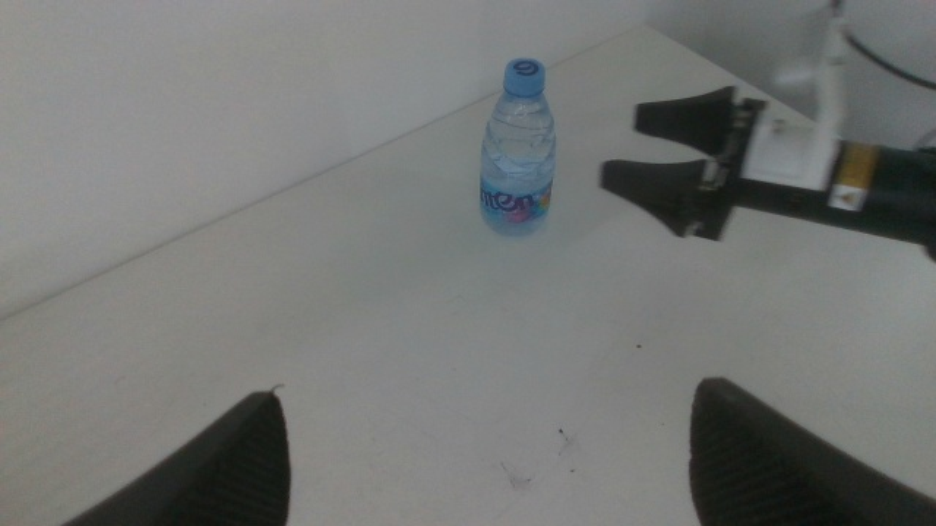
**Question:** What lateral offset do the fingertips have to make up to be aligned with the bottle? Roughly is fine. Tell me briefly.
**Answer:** For the bottle: 4 centimetres to the right.

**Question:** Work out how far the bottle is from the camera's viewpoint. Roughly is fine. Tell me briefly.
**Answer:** I'd estimate 54 centimetres.

